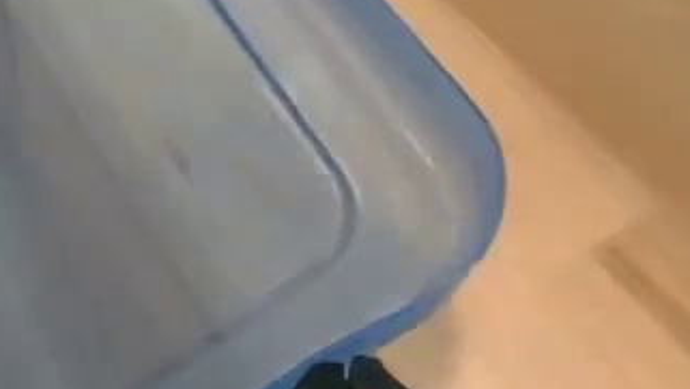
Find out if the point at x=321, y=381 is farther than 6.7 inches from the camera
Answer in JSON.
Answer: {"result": false}
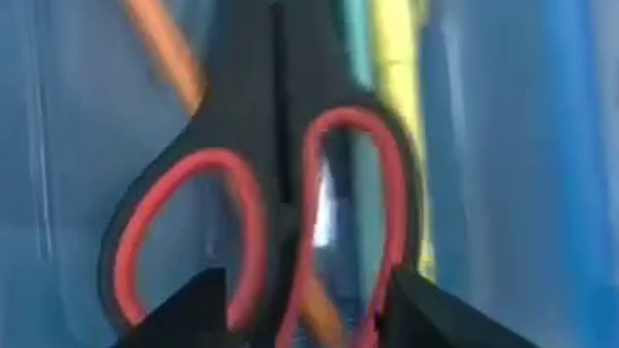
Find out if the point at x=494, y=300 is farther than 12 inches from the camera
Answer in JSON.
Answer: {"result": false}
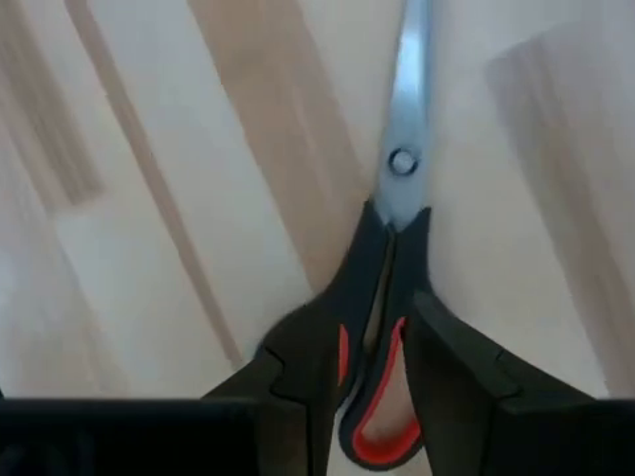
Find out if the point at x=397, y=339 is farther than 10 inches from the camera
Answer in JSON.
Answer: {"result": false}
